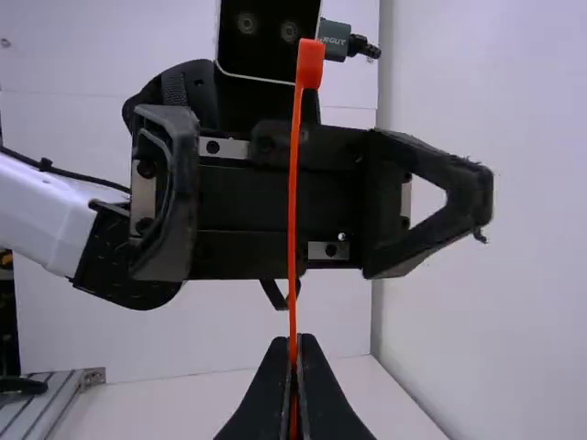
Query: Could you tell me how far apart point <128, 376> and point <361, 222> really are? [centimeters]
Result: 79.4
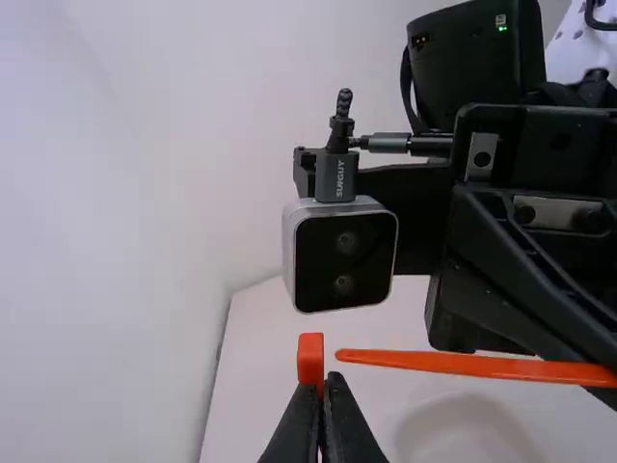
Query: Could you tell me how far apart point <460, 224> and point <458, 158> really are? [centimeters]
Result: 2.8
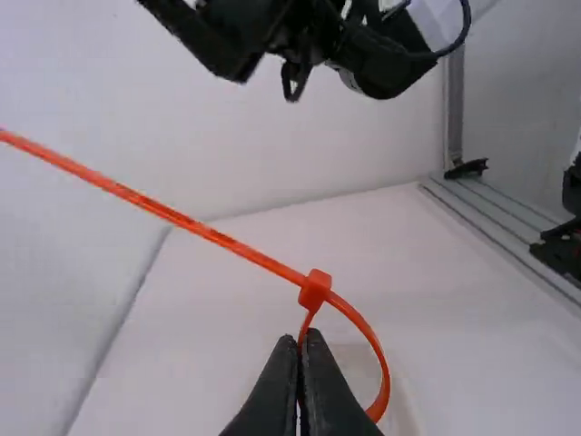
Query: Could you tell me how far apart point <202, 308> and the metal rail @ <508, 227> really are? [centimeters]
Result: 56.0
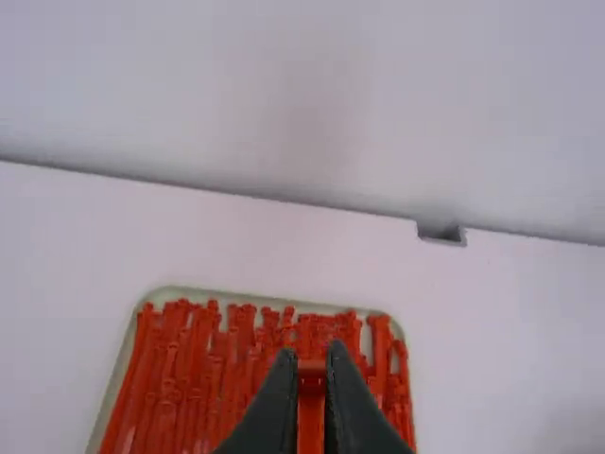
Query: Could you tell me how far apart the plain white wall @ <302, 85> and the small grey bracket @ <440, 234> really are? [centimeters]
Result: 27.1
